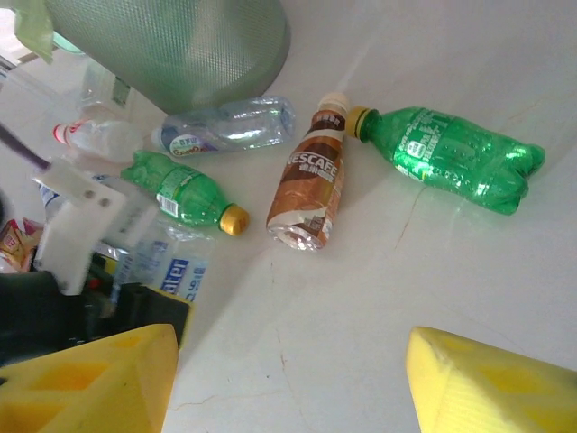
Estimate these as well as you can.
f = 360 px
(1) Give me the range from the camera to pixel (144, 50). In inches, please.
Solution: 13.5 inches
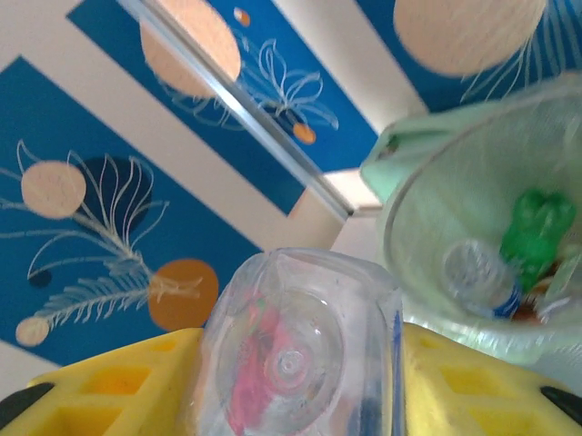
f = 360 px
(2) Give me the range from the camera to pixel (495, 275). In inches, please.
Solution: 14.4 inches
